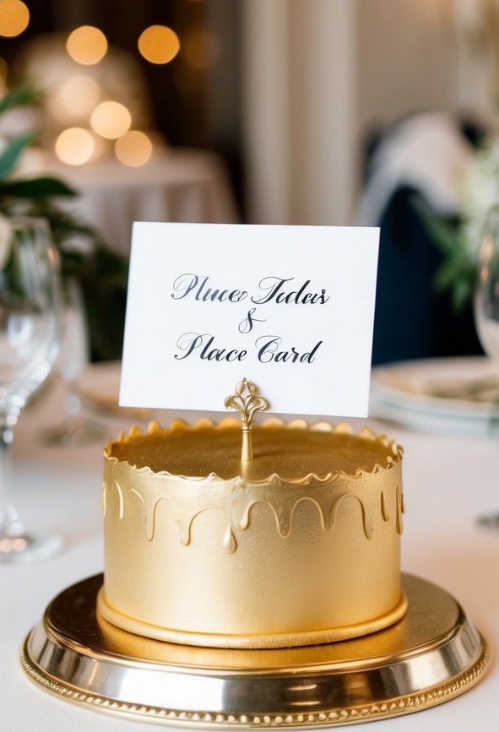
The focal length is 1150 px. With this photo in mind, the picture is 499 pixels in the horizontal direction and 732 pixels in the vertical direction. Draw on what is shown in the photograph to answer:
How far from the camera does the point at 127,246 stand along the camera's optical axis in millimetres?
4210

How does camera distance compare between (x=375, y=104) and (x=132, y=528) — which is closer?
(x=132, y=528)

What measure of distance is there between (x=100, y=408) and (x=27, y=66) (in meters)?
5.76

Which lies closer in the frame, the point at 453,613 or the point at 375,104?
the point at 453,613

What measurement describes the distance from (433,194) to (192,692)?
2.93m

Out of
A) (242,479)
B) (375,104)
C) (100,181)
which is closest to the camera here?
(242,479)

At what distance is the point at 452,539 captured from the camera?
3.08 ft

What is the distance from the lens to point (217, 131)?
6855mm

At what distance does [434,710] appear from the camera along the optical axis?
2.03 feet

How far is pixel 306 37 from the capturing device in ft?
21.0

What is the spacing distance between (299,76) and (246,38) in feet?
1.64

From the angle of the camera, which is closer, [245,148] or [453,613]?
[453,613]

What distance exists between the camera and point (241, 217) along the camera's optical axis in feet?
22.1

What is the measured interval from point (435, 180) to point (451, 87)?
3089 millimetres

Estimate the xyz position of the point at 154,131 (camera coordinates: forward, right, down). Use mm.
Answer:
(6978, -578, -1436)

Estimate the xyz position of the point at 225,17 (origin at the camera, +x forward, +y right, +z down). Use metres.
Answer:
(6.57, -0.14, -2.01)

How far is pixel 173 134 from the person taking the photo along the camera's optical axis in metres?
7.05

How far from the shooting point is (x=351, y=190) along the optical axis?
6350 mm

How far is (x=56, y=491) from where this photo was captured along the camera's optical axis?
3.65 feet

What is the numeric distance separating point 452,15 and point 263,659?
6.10 m

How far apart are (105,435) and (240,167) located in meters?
5.70

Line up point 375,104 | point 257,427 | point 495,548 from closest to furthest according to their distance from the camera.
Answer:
point 257,427
point 495,548
point 375,104

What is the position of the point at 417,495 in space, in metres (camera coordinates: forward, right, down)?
(1.07, 0.16, 0.12)
